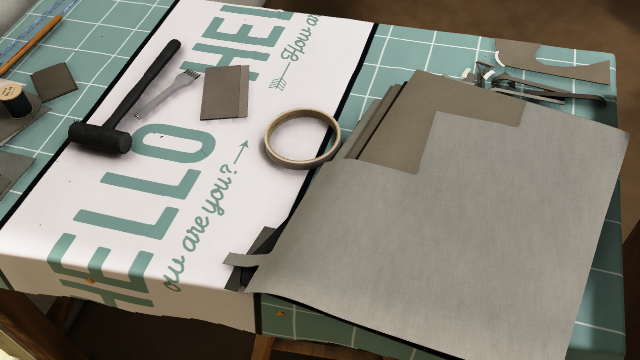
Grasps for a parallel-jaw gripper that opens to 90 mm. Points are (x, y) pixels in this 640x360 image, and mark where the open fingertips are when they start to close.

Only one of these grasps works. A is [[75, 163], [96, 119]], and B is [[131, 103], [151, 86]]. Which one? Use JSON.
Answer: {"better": "A", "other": "too_narrow"}

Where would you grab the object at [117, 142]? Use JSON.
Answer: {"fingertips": [[126, 91], [156, 96]]}

